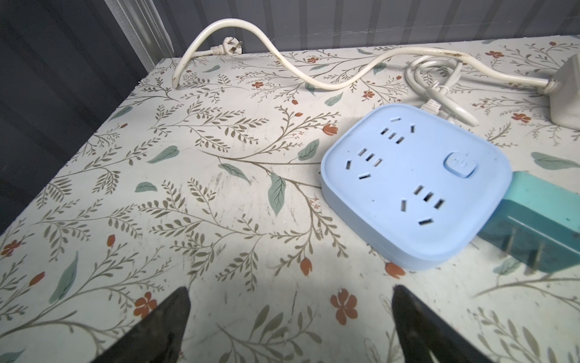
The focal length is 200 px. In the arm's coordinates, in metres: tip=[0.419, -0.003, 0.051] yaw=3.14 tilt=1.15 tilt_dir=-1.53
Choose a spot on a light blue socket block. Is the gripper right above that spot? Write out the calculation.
Light blue socket block: at (415, 180)
Spot straight below the gripper: (294, 313)
Offset right in the image ≈ 0.082 m
Offset up in the image ≈ 0.062 m
Image right, in the arm's axes = (cos(yaw), sin(yaw)) = (cos(3.14), sin(3.14)) = (-1.000, 0.002)
Image up, in the arm's axes = (-sin(yaw), cos(yaw)) = (-0.002, -1.000)
Move = offset right × image right + offset up × image up = 0.082 × (-1.000, 0.002) + 0.062 × (-0.002, -1.000) = (-0.082, -0.062) m
New position = tip + move = (0.419, -0.003) + (-0.082, -0.062) = (0.337, -0.065) m
Length of the move = √((-0.082)² + (-0.062)²) = 0.103 m
Lined up (within 0.02 m)? 0.103 ≥ 0.02, so no
